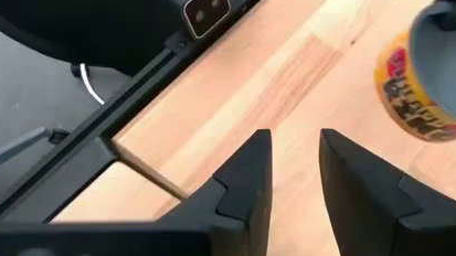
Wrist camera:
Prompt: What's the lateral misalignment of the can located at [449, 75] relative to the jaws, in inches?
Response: right by 3.1

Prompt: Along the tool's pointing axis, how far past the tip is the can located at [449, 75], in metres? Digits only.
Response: 0.068

